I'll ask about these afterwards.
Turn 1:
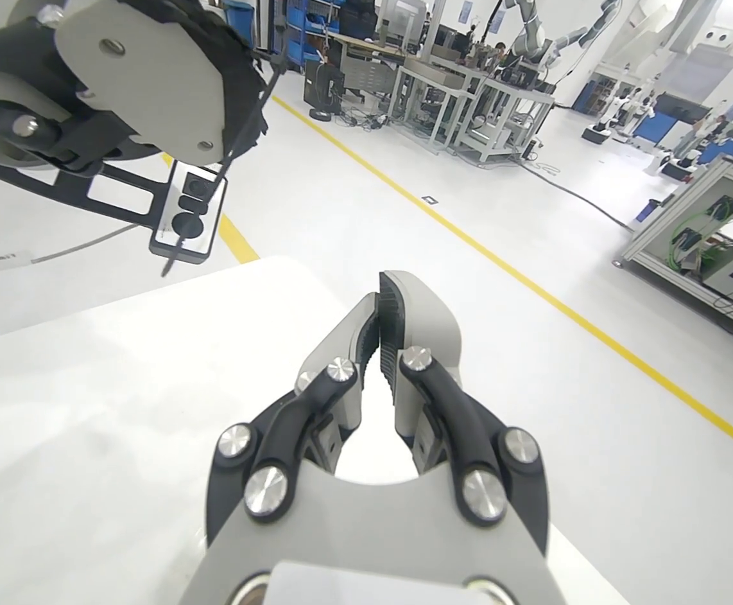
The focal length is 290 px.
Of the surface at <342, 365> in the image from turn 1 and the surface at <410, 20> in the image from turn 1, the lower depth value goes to the surface at <342, 365> in the image from turn 1.
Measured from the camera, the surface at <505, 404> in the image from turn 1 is 1.29 m away.
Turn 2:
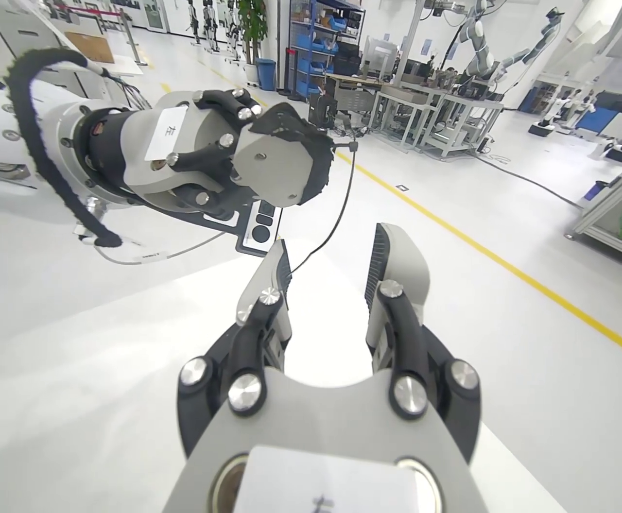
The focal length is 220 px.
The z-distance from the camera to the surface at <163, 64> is 4.28 m.
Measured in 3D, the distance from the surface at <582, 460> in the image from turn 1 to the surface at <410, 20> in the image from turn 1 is 4.41 m.
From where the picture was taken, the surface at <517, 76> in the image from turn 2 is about 3.55 m away.
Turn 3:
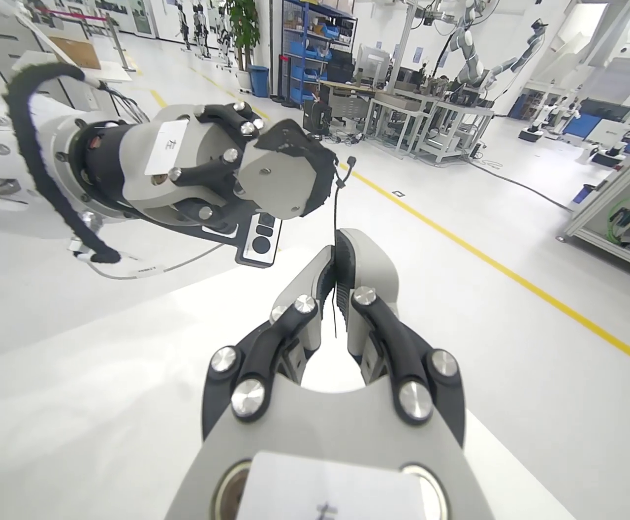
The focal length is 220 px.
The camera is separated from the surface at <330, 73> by 3.95 m.
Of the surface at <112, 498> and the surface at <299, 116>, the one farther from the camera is the surface at <299, 116>.
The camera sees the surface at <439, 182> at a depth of 2.98 m.
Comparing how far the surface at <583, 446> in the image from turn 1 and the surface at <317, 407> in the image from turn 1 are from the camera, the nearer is the surface at <317, 407> in the image from turn 1.
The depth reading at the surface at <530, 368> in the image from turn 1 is 1.45 m.
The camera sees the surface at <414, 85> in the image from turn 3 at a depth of 3.72 m.
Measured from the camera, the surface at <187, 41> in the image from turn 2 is 5.77 m away.
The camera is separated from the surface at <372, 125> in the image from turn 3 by 4.01 m.
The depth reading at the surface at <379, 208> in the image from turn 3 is 2.21 m.
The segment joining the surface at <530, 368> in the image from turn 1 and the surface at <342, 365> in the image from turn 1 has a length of 1.64 m.
